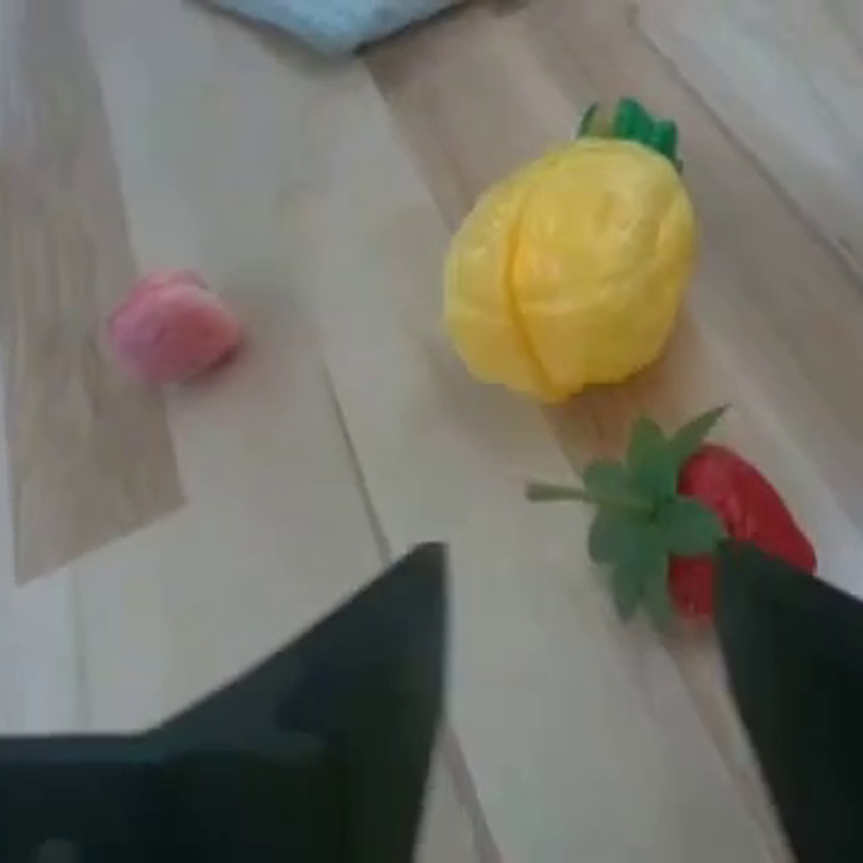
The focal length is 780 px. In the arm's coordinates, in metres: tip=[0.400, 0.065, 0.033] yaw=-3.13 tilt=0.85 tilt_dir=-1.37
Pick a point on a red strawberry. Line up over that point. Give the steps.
Red strawberry: at (684, 495)
Going straight down, the gripper lands at: (617, 646)
Offset right in the image ≈ 0.015 m
Offset up in the image ≈ 0.022 m
Image right, in the arm's axes = (cos(yaw), sin(yaw)) = (cos(-3.13), sin(-3.13)) = (-1.000, -0.012)
Image up, in the arm's axes = (-sin(yaw), cos(yaw)) = (0.012, -1.000)
Move = offset right · image right + offset up · image up = 0.015 · (-1.000, -0.012) + 0.022 · (0.012, -1.000) = (-0.015, -0.022) m
Target = tip + move = (0.400, 0.065) + (-0.015, -0.022) = (0.385, 0.043) m
Length of the move = √((-0.015)² + (-0.022)²) = 0.027 m
Lined up before moving (within 0.02 m)? 0.027 ≥ 0.02, so no
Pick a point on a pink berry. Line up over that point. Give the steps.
Pink berry: at (173, 327)
Going straight down, the gripper lands at: (617, 646)
Offset right in the image ≈ -0.100 m
Offset up in the image ≈ 0.077 m
Image right, in the arm's axes = (cos(yaw), sin(yaw)) = (cos(-3.13), sin(-3.13)) = (-1.000, -0.012)
Image up, in the arm's axes = (-sin(yaw), cos(yaw)) = (0.012, -1.000)
Move = offset right · image right + offset up · image up = -0.100 · (-1.000, -0.012) + 0.077 · (0.012, -1.000) = (0.101, -0.076) m
Target = tip + move = (0.400, 0.065) + (0.101, -0.076) = (0.501, -0.011) m
Length of the move = √(0.101² + (-0.076)²) = 0.126 m
Lined up before moving (within 0.02 m)? 0.126 ≥ 0.02, so no
